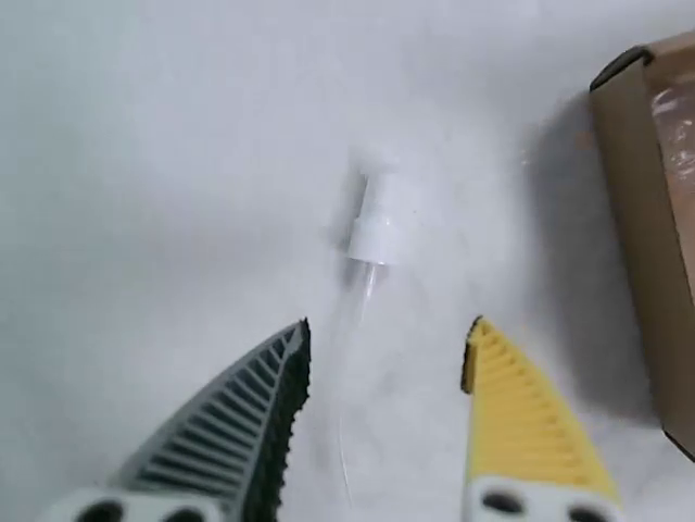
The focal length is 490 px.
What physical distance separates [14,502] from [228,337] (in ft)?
0.48

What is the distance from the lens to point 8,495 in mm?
250

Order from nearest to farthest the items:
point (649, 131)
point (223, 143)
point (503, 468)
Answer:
1. point (503, 468)
2. point (649, 131)
3. point (223, 143)

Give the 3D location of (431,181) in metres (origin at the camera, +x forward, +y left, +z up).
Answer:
(0.217, -0.037, 0.036)

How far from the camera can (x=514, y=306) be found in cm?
21.6

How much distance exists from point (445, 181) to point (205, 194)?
111 mm

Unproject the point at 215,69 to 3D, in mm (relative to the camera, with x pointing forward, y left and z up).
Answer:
(227, 61, 89)

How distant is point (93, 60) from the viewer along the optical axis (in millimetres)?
233

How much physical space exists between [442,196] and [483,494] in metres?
0.15

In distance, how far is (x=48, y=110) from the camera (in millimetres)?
237

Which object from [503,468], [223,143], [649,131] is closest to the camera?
[503,468]

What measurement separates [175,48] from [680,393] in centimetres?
25.8

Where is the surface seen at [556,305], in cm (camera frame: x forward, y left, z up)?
(21.4, -9.0, -1.8)

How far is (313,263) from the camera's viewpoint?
225 millimetres

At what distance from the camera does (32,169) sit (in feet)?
0.78

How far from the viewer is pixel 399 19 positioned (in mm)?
216

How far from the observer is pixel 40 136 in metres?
0.24

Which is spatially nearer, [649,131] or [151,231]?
[649,131]

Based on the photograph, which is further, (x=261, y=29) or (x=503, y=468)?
(x=261, y=29)

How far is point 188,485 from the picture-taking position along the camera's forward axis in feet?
0.27

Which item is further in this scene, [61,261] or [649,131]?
[61,261]

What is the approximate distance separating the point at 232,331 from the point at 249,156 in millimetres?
82

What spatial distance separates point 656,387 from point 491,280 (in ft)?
0.27
